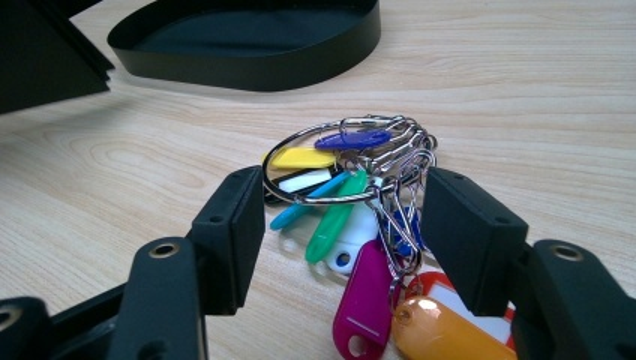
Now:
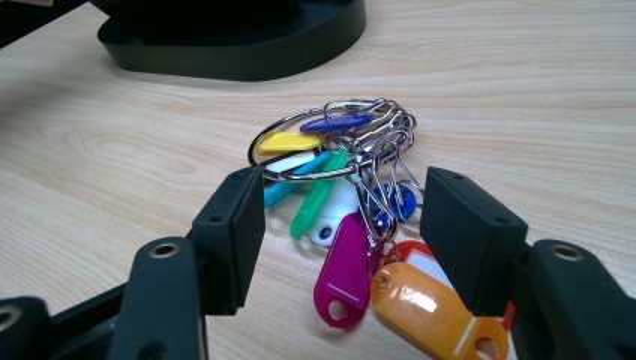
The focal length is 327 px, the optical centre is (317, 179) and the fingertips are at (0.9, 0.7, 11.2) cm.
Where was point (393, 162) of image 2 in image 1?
[414, 186]
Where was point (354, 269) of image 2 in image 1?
[375, 301]
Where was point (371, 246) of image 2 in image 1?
[394, 279]
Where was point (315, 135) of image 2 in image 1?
[331, 153]
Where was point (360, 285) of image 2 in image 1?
[381, 319]
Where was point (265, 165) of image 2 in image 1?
[279, 182]
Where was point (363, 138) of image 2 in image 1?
[381, 159]
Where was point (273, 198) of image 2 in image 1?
[288, 219]
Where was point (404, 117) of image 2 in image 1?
[424, 138]
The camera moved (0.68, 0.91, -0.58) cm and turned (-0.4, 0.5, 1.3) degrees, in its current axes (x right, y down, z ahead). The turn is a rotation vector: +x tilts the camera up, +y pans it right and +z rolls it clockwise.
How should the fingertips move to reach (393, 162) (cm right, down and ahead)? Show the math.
Match in image 1: (414, 186)
Lens distortion: small
Corrected for the turn = (414, 186) rotated by (0.4, -0.5, -1.3) degrees = (411, 182)
Disparity in y = 182 - 162 = 20 px
Pixels from centre = 182 - 179 = 3 px
Depth = (focal length · move down - pixels from centre · move ahead) / disparity = (327 · 0.91 - 3 · (-0.58)) / 20 = (297.57 - (-1.74)) / 20 = 299.31 / 20 = 15.0 cm
Right of the camera = (x - centre x) · depth / focal length = (393 - 317) · 15.0 / 327 = 3.5 cm
Down from the camera = (y - centre y) · depth / focal length = (162 - 179) · 15.0 / 327 = -0.8 cm
Offset = (right, down, depth) - fingertips = (3.5, -0.8, 15.0) - (0.9, 0.7, 11.2) = (2.6, -1.5, 3.8) cm
Between the fingers? no
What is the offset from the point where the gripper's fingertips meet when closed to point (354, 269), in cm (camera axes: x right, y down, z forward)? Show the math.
Match in image 1: (375, 301)
Lens distortion: small
Corrected for the turn = (375, 301) rotated by (0.4, -0.5, -1.3) degrees = (375, 297)
Disparity in y = 297 - 269 = 28 px
Pixels from centre = 297 - 179 = 118 px
Depth = (focal length · move down - pixels from centre · move ahead) / disparity = (327 · 0.91 - 118 · (-0.58)) / 28 = (297.57 - (-68.44)) / 28 = 366.01 / 28 = 13.1 cm
Right of the camera = (x - centre x) · depth / focal length = (354 - 317) · 13.1 / 327 = 1.5 cm
Down from the camera = (y - centre y) · depth / focal length = (269 - 179) · 13.1 / 327 = 3.6 cm
Offset = (right, down, depth) - fingertips = (1.5, 3.6, 13.1) - (0.9, 0.7, 11.2) = (0.6, 2.9, 1.9) cm
Between the fingers? no
